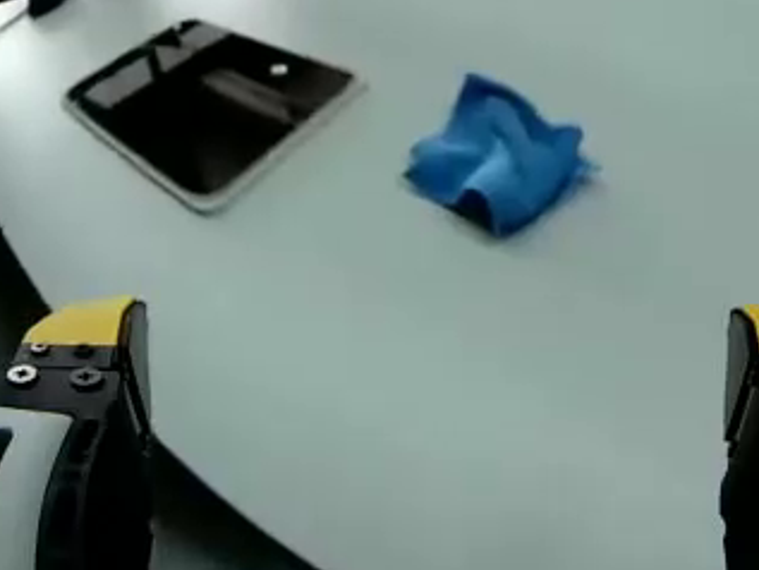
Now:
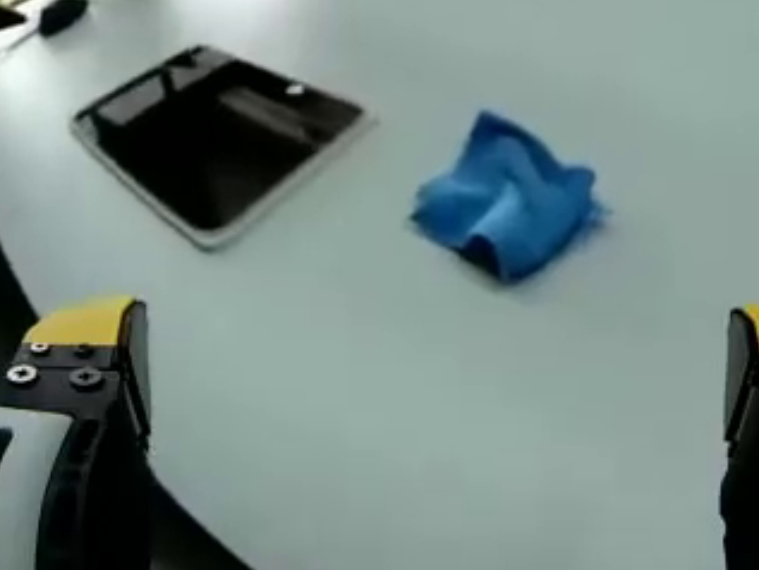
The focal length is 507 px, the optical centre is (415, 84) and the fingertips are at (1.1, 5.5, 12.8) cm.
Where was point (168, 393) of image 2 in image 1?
[166, 385]
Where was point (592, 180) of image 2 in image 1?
[580, 138]
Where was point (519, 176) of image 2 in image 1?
[508, 134]
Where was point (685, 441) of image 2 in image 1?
[680, 415]
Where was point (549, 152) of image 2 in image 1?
[536, 112]
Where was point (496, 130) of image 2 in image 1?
[485, 91]
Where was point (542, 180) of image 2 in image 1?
[530, 139]
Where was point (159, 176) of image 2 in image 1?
[152, 144]
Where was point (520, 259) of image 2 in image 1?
[512, 212]
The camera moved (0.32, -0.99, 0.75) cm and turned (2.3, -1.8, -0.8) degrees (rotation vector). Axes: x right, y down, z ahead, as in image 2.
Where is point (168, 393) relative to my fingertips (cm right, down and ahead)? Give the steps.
In image 1: (166, 385)
Lens distortion: too large to triangulate
Estimated depth ~ 18.6 cm
Right of the camera ~ -11.7 cm
Down from the camera ~ 14.6 cm
From the fingertips = (right, down, depth) - fingertips = (-11.7, 14.6, 18.6) - (1.1, 5.5, 12.8) = (-12.8, 9.1, 5.8) cm
Between the fingers? no
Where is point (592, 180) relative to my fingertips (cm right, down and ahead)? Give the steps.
In image 1: (580, 138)
Lens distortion: too large to triangulate
Estimated depth ~ 28.9 cm
Right of the camera ~ 10.7 cm
Down from the camera ~ 5.8 cm
From the fingertips = (right, down, depth) - fingertips = (10.7, 5.8, 28.9) - (1.1, 5.5, 12.8) = (9.6, 0.3, 16.1) cm
Between the fingers? no
